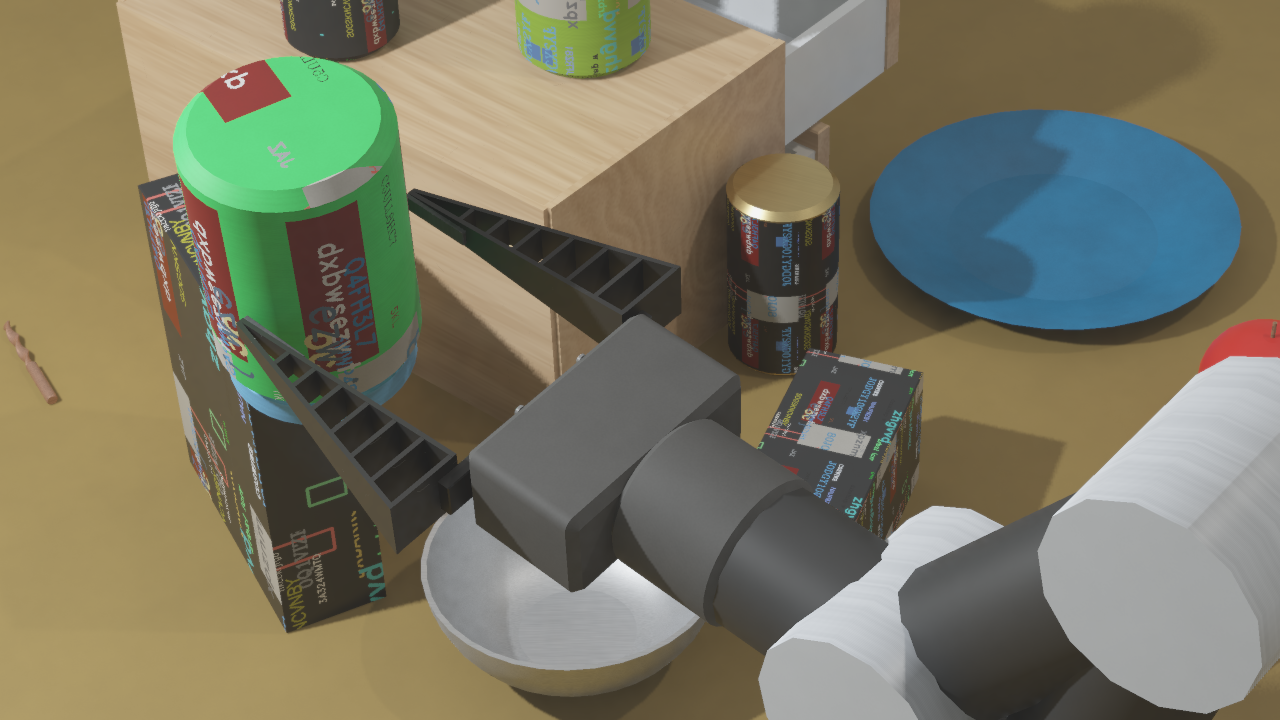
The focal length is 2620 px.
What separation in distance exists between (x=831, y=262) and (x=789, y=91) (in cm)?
11.7

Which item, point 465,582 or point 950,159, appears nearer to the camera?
point 465,582

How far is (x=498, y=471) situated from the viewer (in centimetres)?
96.1

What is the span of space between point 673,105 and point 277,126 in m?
0.497

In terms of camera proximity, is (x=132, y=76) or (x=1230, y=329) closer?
(x=1230, y=329)

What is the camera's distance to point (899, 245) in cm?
163.8

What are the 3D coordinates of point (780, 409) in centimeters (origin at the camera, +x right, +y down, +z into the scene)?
(7.6, 2.7, 142.5)

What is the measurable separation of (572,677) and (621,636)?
90 millimetres

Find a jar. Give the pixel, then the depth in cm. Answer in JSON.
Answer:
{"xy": [302, 223], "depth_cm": 100.0}

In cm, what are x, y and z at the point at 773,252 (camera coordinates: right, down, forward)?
(7.7, -6.2, 150.7)

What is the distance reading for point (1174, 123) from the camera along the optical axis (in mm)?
1759

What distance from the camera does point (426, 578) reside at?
136.5 centimetres

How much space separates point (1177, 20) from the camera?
185.7cm

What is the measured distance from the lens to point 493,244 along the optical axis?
105.9 cm

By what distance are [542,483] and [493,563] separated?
47.6cm

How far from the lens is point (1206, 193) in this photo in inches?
65.71

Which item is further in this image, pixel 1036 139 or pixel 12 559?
pixel 1036 139

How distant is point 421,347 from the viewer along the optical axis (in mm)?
1562

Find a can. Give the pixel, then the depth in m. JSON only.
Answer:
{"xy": [782, 261], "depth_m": 1.510}
